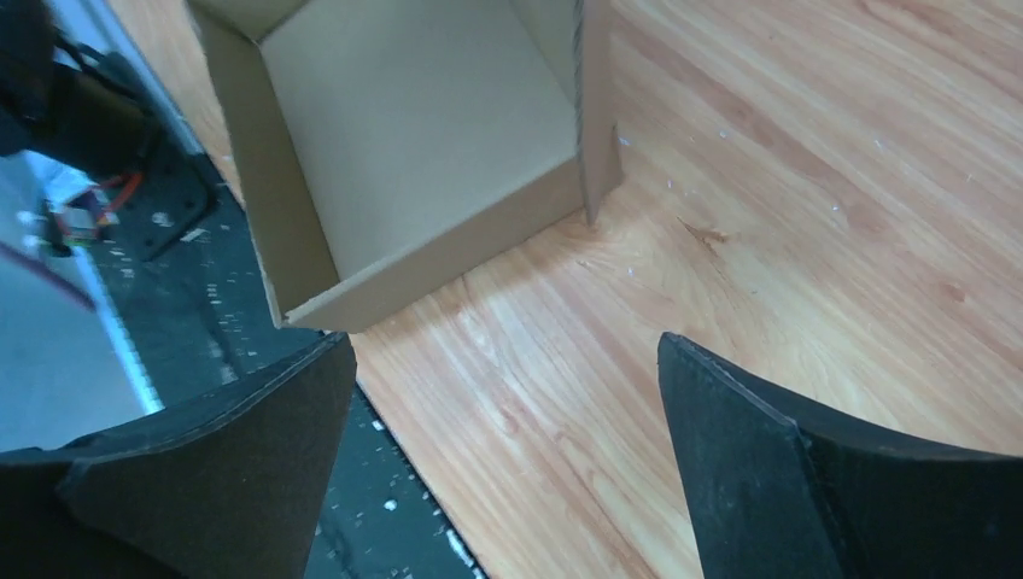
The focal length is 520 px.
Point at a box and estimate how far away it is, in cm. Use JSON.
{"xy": [416, 109], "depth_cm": 34.3}
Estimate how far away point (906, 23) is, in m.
0.27
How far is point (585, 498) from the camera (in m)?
0.26
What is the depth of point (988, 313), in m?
0.23
